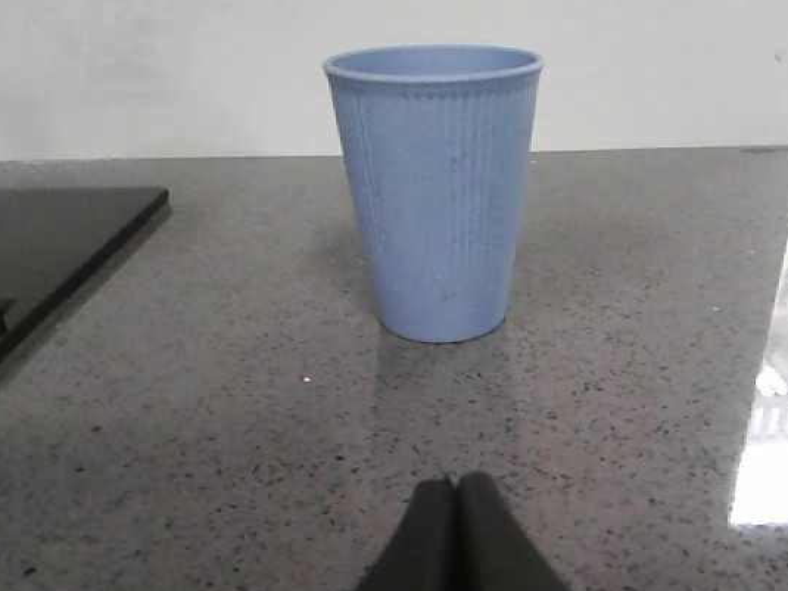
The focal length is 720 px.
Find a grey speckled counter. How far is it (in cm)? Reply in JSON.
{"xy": [634, 366], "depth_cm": 28.1}
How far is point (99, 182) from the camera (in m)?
0.50
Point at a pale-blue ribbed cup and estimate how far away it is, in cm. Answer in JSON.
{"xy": [435, 189], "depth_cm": 25.6}
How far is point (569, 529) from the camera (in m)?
0.20
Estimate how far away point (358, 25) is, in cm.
52.0
